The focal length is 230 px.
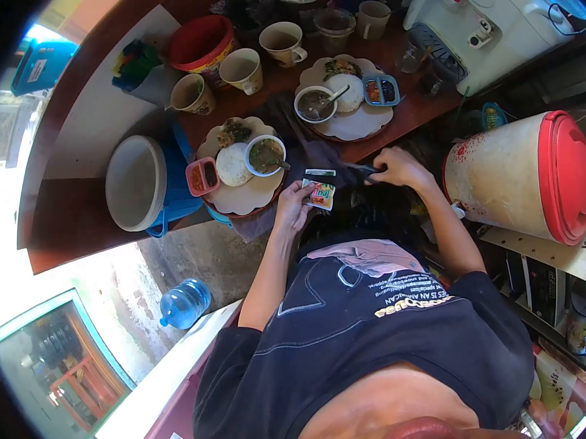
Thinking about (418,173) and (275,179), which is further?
(275,179)

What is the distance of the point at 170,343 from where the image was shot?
129.6 centimetres

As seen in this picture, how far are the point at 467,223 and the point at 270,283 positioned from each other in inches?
24.64

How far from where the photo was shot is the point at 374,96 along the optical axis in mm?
454

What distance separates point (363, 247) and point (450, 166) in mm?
344

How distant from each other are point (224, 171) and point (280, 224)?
0.638ft

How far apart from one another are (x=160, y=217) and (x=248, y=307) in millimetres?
442

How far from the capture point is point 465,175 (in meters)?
0.39

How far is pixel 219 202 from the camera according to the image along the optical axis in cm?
54.4

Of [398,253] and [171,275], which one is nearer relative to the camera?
[398,253]

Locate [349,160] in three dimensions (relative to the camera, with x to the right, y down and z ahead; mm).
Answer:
(127, -136, 496)

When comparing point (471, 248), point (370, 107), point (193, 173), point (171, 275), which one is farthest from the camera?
point (171, 275)

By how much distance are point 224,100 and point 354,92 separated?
0.35m

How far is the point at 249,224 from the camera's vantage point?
0.55 metres

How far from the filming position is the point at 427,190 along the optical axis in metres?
0.33

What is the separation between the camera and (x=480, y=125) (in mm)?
423

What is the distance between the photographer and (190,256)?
1.57m

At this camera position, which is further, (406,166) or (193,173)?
(193,173)

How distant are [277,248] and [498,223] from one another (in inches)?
19.25

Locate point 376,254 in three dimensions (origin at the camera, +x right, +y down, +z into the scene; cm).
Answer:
(14.3, 5.9, 36.5)

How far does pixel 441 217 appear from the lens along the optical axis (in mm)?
322

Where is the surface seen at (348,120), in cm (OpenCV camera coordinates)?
(12.5, -23.3, 48.2)

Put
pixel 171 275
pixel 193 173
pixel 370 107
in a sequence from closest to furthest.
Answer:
pixel 370 107
pixel 193 173
pixel 171 275
